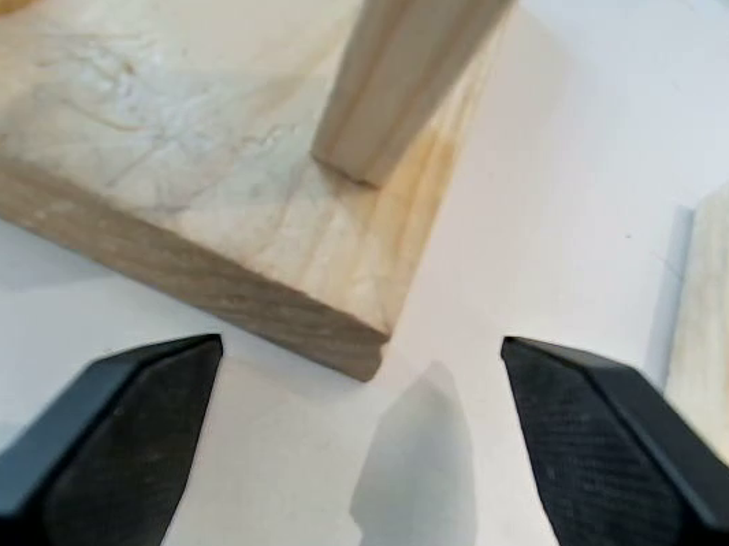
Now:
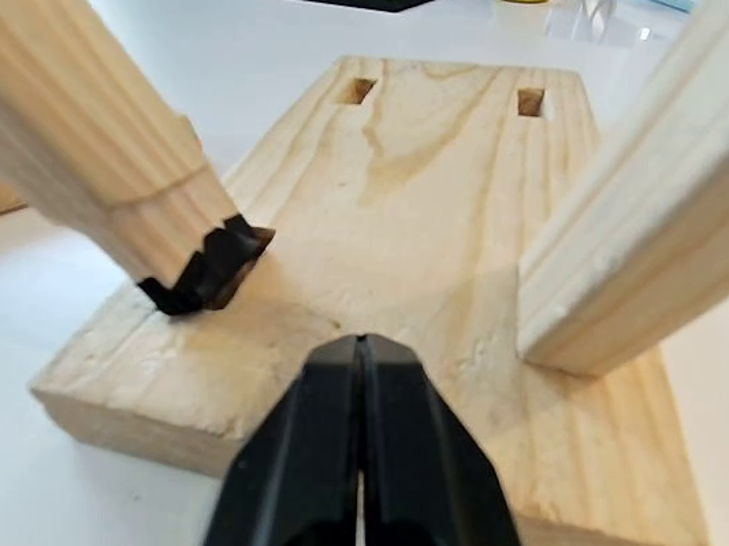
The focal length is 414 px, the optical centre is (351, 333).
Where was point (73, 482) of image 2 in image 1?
out of view
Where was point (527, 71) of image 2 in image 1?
out of view
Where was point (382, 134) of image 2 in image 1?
out of view
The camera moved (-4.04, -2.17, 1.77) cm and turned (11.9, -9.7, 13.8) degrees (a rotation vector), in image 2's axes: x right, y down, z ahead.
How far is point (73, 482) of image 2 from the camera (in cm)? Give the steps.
Match in image 1: out of view, so can't triangulate
Depth ≈ 10.2 cm
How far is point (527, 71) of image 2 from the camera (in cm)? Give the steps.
Match in image 1: out of view, so can't triangulate
Depth ≈ 23.0 cm
